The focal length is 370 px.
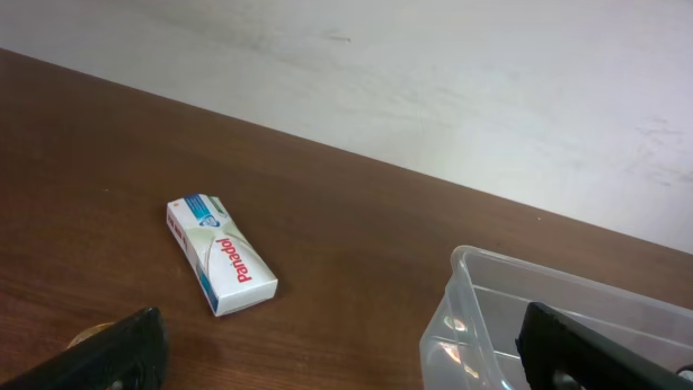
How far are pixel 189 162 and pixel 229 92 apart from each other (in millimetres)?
183

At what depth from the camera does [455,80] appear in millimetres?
564

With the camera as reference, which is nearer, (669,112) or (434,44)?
(434,44)

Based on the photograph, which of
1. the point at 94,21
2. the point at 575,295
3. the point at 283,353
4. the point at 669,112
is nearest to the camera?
the point at 283,353

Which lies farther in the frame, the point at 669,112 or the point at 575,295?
the point at 669,112

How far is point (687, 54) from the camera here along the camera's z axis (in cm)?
53.5

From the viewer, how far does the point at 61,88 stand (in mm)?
508

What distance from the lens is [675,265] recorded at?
2.076 ft

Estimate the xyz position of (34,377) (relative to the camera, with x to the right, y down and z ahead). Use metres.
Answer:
(-0.053, 0.031, 0.061)

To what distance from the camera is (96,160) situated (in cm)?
39.6

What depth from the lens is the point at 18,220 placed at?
0.983 feet

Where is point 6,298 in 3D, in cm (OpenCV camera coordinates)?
(-22.8, 6.9, 24.3)

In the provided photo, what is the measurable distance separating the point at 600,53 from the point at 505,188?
248mm

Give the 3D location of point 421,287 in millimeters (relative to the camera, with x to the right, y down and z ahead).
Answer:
(79, 97, 381)

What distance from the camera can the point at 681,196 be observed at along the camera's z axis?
646 mm

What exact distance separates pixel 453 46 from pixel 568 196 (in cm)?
34.7

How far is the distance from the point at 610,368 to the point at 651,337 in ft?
1.104

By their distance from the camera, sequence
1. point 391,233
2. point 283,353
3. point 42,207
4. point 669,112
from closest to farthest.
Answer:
point 283,353, point 42,207, point 391,233, point 669,112

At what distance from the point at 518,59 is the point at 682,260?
19.42 inches

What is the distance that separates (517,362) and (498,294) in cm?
8.7

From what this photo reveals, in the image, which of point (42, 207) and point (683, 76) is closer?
point (42, 207)

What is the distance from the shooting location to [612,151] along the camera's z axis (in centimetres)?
61.0

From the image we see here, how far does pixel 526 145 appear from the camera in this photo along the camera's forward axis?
0.611m
